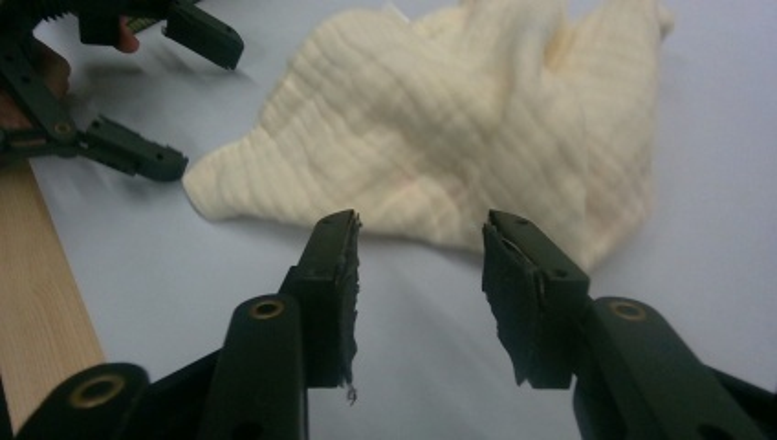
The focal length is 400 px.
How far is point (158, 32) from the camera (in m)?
0.273
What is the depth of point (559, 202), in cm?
11.6
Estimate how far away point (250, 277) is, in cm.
16.7
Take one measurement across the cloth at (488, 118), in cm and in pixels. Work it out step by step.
Actual size: about 14.6 cm
Opposite edges: (274, 91), (652, 139)
Size in pixels = sqrt((652 - 274)^2 + (139 - 91)^2) = 381 px
